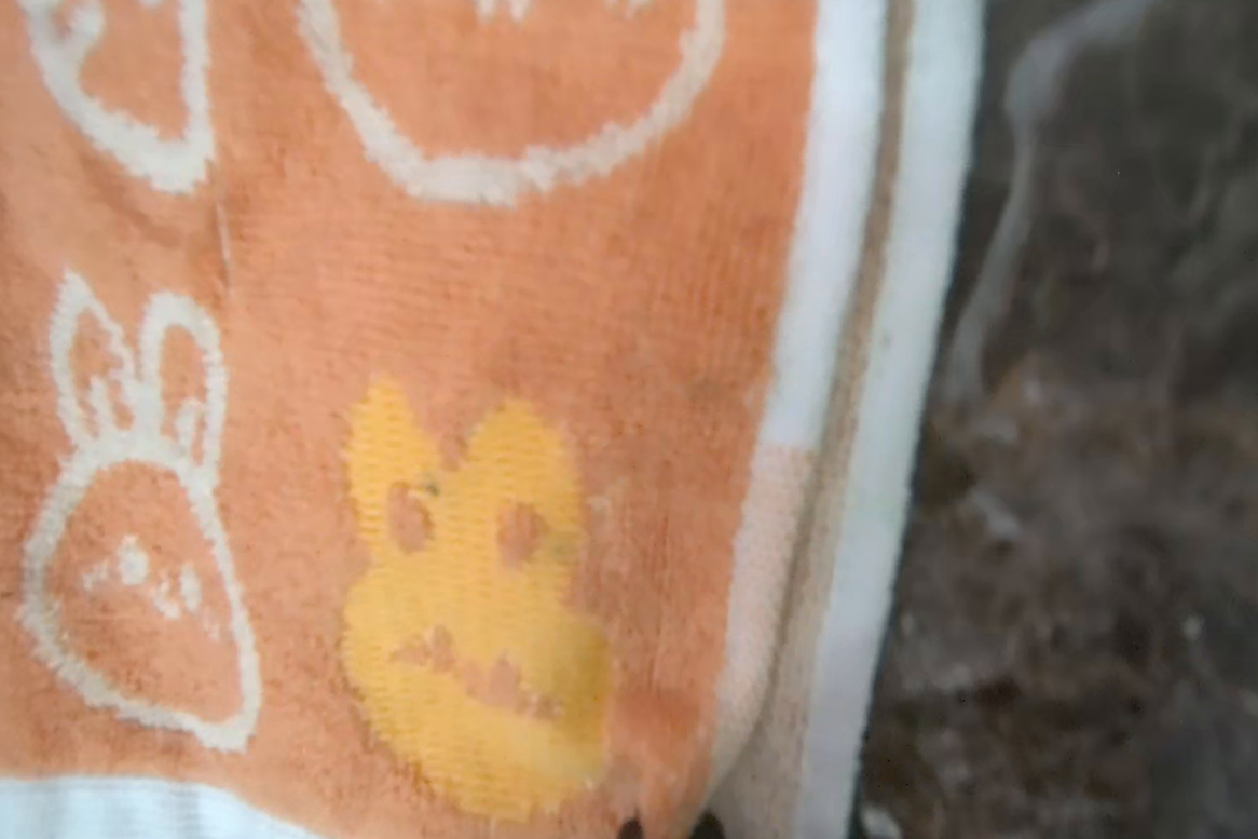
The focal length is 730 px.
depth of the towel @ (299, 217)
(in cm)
Approx. 9.0 centimetres.
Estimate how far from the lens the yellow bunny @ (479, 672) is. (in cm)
Approx. 9.7 centimetres.
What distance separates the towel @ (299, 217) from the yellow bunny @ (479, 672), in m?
Approx. 0.059 metres.
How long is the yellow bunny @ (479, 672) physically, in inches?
Approx. 2.1 inches.
